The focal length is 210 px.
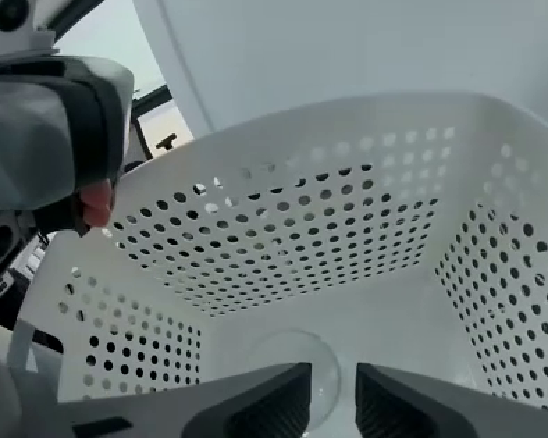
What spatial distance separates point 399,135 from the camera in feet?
0.391

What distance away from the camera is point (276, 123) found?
121mm

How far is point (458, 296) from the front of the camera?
15.5cm

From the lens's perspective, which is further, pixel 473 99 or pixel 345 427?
pixel 345 427

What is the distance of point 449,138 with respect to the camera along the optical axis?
0.369 ft

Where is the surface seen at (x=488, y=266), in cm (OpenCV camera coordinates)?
(17.0, 3.1, 10.9)

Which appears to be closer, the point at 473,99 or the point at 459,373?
the point at 473,99

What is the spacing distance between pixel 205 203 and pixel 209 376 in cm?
23.6

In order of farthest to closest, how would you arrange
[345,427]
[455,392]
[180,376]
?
[180,376] > [345,427] > [455,392]

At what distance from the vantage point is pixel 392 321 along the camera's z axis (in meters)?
0.195

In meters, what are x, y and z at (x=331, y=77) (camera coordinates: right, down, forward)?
(0.114, -0.338, 0.454)

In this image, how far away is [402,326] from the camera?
0.187 m

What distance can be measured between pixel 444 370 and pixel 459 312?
70 millimetres

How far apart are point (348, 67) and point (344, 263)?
0.468m

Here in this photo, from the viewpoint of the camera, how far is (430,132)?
0.114m

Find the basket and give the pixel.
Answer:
(308, 230)

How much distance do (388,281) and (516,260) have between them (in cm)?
15.3

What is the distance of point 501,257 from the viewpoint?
0.096m

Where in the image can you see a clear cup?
(291, 352)
